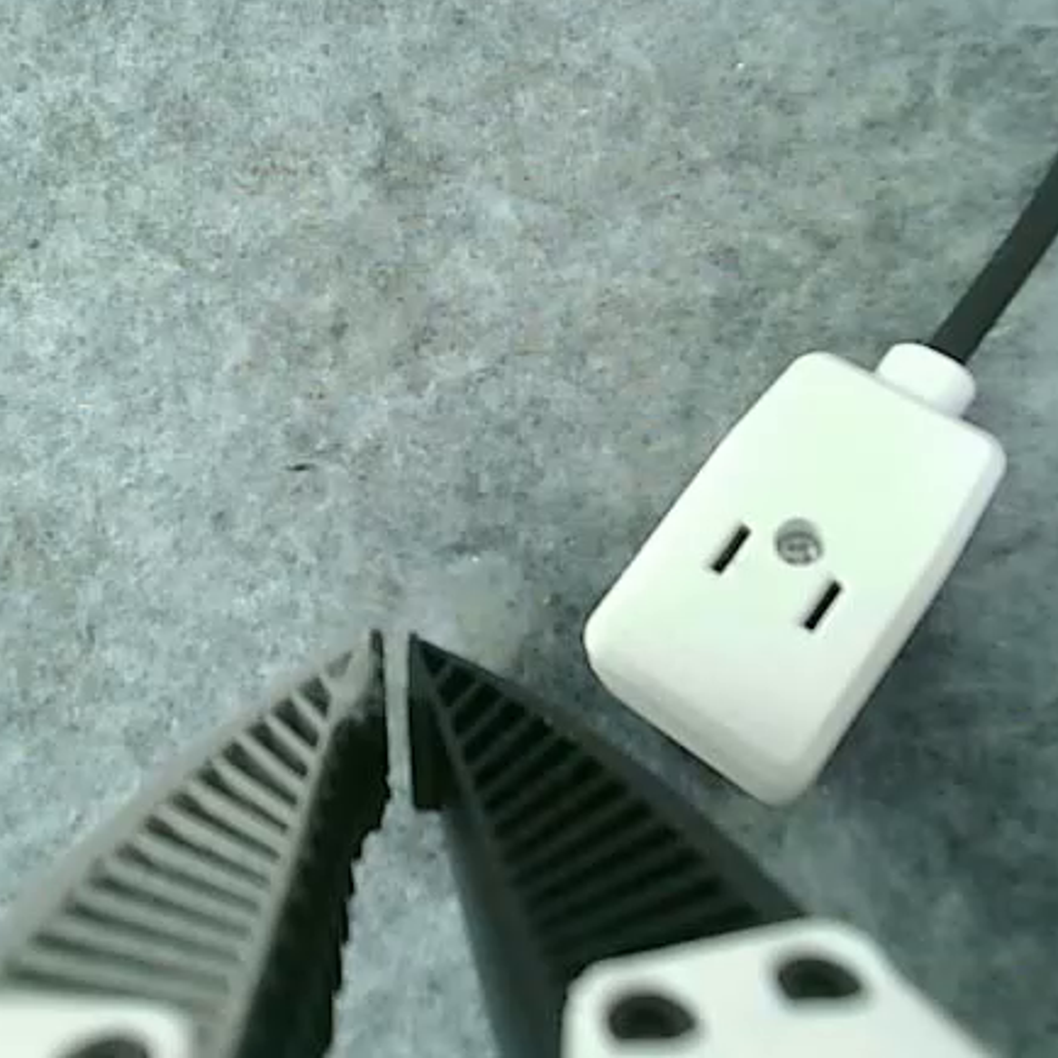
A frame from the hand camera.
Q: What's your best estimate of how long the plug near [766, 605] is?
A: 5.6 cm end to end.
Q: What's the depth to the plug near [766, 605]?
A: I'd estimate 12.5 cm.
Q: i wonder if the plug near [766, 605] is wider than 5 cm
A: No
